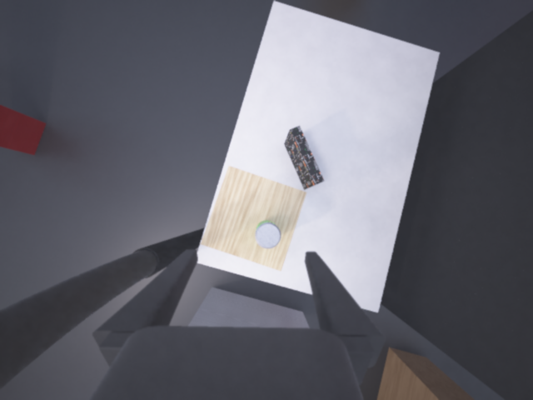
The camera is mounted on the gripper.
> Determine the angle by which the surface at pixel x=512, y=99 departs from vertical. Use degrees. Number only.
0
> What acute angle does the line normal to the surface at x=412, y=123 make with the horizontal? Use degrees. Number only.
90
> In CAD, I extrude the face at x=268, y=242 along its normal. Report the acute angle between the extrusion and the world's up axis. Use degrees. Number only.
1
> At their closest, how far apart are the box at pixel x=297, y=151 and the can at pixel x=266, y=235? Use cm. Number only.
14.4
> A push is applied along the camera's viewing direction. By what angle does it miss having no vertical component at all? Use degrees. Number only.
86
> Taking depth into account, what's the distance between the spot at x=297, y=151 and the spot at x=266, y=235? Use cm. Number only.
23.8
